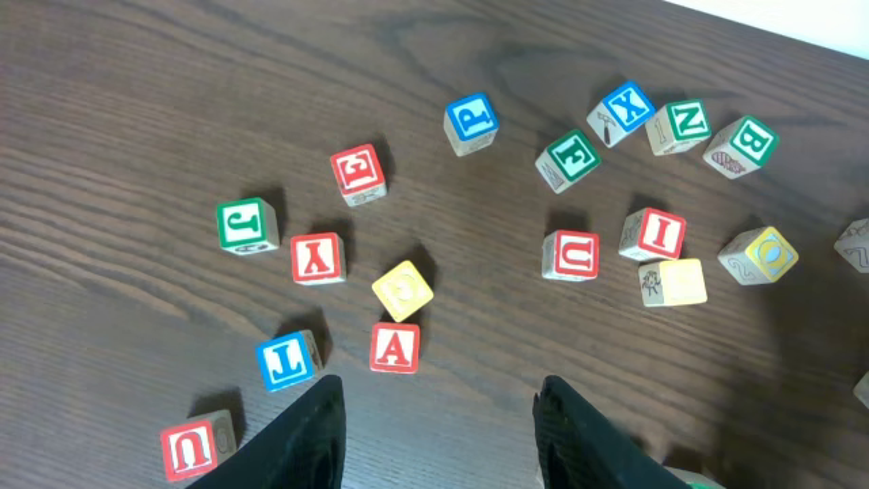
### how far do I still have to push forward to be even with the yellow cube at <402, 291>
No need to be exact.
~17 centimeters

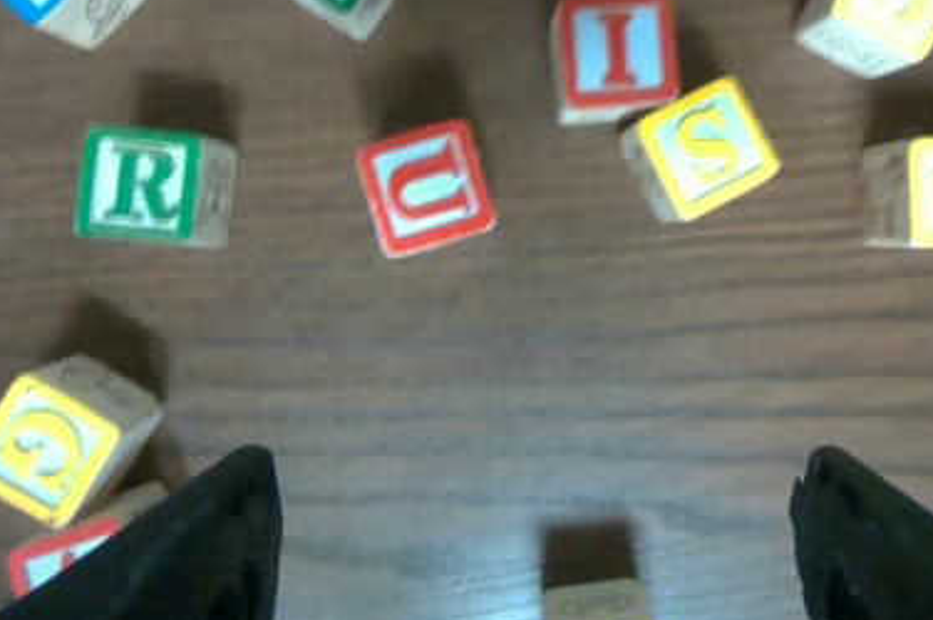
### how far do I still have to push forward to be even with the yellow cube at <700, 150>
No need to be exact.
~13 centimeters

